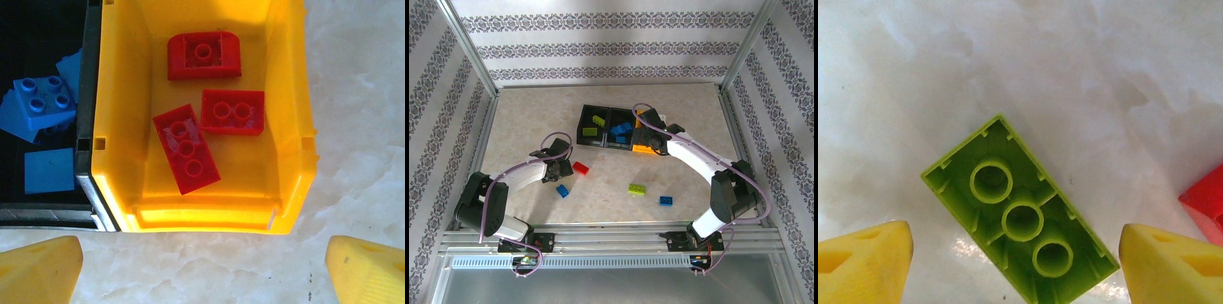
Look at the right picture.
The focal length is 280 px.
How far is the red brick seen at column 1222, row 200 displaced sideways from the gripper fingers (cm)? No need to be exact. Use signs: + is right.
7

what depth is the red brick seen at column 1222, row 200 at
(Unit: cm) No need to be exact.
9

